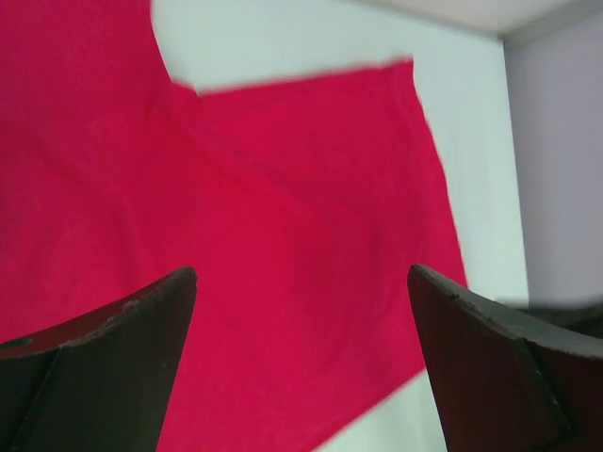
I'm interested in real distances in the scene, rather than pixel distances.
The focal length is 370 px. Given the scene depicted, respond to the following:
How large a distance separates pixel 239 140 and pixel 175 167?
7.7 centimetres

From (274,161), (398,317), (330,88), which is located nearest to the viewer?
(274,161)

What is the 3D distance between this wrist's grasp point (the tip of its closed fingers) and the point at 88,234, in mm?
263

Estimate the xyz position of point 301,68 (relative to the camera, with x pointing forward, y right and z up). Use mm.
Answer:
(465, -4, 204)

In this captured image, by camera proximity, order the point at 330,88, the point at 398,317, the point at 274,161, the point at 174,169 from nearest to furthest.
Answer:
the point at 174,169
the point at 274,161
the point at 330,88
the point at 398,317

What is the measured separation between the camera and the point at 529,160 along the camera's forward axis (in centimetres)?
74.1

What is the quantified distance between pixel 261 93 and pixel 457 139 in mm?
368

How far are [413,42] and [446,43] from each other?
0.084 meters

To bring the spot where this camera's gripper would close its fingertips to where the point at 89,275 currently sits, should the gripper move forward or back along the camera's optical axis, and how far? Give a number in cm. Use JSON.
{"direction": "forward", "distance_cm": 17.8}

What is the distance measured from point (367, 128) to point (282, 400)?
0.371 m

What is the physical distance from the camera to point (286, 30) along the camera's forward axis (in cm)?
45.6

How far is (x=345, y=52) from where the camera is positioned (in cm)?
50.4

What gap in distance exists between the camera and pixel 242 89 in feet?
1.373

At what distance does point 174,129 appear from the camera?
0.371 metres

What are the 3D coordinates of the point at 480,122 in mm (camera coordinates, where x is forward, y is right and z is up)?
(664, 320, 193)

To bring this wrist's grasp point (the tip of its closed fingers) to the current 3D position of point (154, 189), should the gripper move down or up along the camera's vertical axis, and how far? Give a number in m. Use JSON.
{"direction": "up", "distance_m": 0.056}

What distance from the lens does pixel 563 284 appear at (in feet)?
2.362

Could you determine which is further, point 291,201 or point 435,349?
point 291,201

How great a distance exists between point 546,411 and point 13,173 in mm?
377

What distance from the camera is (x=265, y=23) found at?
44.0 centimetres

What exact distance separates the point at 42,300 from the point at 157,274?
3.70 inches

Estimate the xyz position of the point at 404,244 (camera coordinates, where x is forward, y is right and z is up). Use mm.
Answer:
(542, 147, -23)

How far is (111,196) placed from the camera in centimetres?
33.8

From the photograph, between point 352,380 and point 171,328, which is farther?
point 352,380

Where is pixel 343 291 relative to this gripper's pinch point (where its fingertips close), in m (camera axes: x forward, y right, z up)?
(0.331, 0.052, -0.064)

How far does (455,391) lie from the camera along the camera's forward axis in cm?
10.4

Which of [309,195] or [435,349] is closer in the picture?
[435,349]
